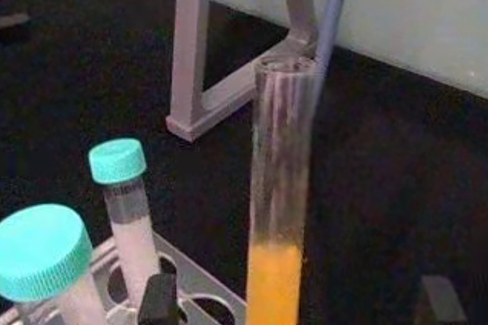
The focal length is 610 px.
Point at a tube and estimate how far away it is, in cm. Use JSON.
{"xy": [283, 78], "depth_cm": 17.6}
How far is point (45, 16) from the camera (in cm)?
61.6
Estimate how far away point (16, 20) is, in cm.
35.9
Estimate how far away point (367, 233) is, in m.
0.363
